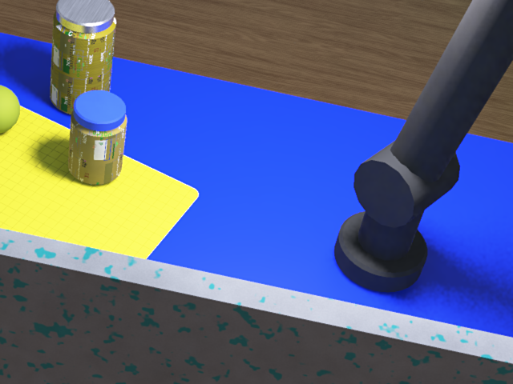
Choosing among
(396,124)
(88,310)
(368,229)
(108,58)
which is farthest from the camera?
(396,124)

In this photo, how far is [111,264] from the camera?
0.639m

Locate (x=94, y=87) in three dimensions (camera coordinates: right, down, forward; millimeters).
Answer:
(-210, -135, 1411)

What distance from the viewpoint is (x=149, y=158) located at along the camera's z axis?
1.408m

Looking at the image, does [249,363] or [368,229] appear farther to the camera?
[368,229]

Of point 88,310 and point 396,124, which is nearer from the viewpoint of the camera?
point 88,310

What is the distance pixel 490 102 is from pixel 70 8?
1942 millimetres

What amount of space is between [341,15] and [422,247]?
6.686 feet

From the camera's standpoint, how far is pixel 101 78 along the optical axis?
1408 mm

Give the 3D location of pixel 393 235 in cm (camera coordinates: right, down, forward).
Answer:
(16.0, 5.1, 126.8)

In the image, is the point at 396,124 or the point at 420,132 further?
the point at 396,124

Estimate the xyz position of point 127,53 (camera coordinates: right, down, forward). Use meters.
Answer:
(-0.353, -0.379, 2.970)

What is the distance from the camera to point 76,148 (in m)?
1.319

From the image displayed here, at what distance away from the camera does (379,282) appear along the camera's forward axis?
1291 mm

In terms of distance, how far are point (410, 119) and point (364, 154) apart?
0.315 m

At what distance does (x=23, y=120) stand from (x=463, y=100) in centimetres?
60.2

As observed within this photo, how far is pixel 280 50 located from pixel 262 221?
70.52 inches

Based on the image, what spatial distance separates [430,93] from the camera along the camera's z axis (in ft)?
3.706

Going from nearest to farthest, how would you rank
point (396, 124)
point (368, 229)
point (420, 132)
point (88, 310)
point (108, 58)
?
1. point (88, 310)
2. point (420, 132)
3. point (368, 229)
4. point (108, 58)
5. point (396, 124)

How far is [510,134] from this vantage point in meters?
2.989

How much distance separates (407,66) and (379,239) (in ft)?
6.328

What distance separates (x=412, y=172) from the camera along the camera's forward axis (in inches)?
47.07

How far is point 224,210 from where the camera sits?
136.3cm
